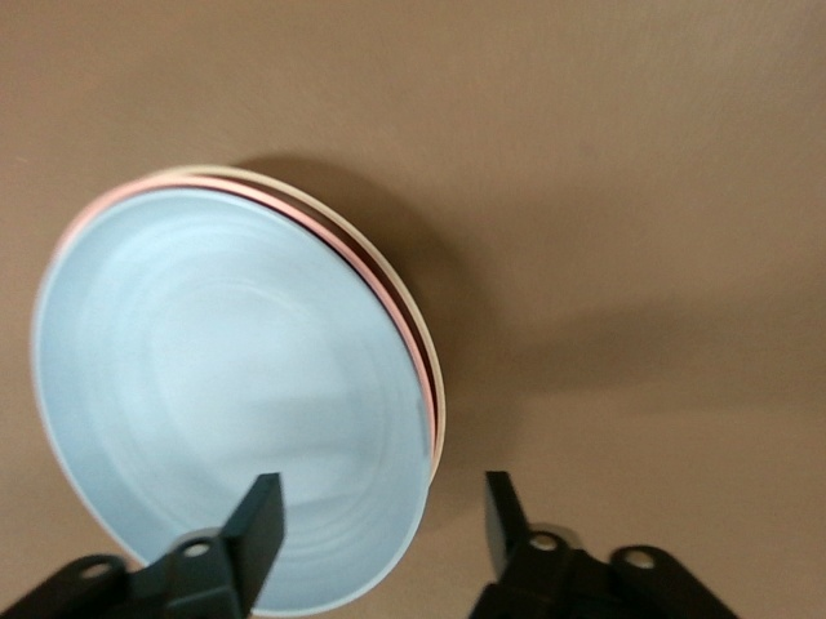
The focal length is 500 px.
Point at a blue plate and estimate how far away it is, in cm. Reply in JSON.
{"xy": [220, 387], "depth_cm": 24.1}
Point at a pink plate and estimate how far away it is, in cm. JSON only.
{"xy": [116, 200], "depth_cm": 18.9}
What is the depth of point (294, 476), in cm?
24.1
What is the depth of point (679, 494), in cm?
22.1
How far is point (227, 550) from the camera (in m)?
0.12
